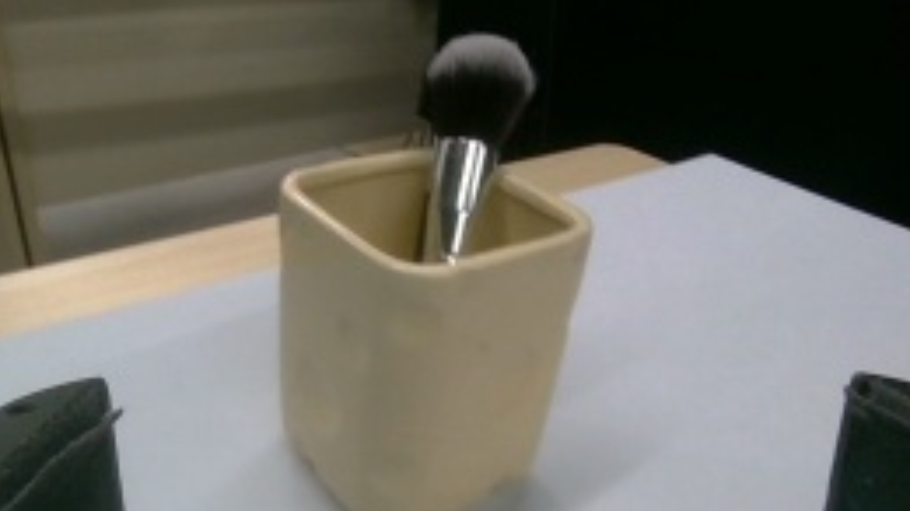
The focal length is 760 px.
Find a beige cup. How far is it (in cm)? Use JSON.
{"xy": [425, 344], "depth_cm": 21.6}
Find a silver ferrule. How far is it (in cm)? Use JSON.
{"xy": [463, 159], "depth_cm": 26.1}
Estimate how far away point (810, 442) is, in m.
0.332
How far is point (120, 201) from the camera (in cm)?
151.8
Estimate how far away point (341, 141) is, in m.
1.806
